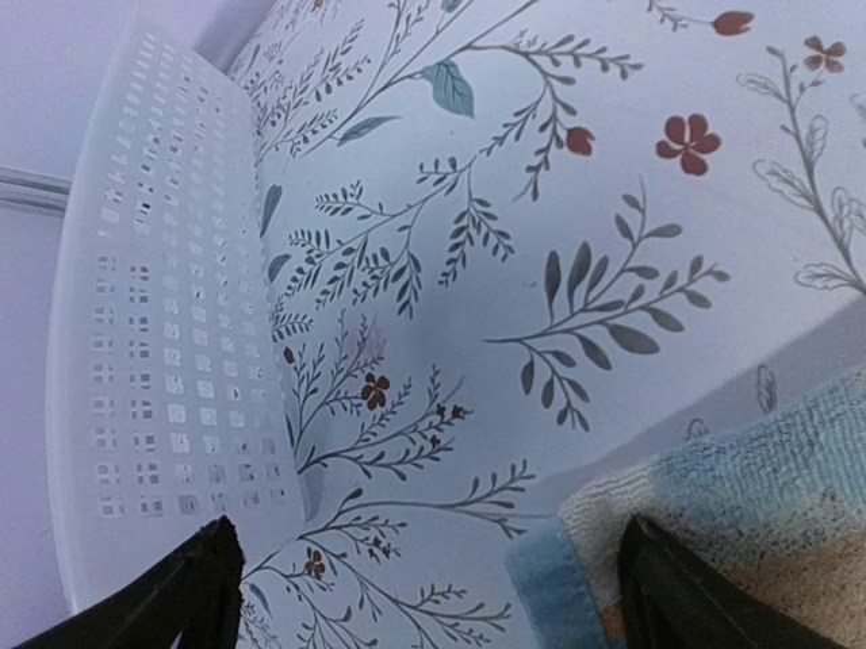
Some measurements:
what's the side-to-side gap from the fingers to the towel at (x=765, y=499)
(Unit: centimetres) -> 7cm to the right.
